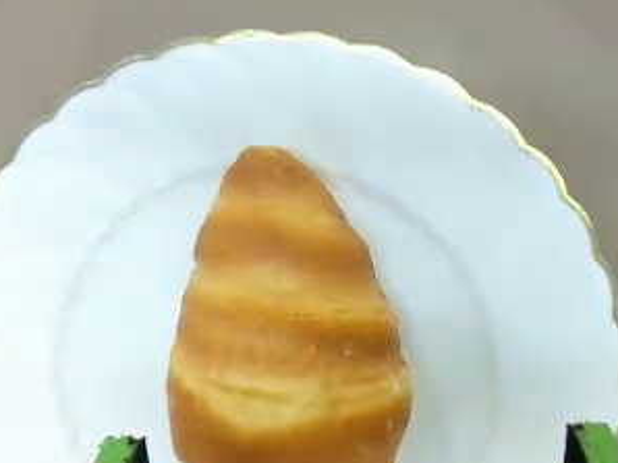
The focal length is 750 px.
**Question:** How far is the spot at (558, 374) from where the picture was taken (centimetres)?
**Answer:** 21 centimetres

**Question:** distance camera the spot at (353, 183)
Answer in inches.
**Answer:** 9 inches

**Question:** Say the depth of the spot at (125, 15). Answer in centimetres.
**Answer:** 23 centimetres

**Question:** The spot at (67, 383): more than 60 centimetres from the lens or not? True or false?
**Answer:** false

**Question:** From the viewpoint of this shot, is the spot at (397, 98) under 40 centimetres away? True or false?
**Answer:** true

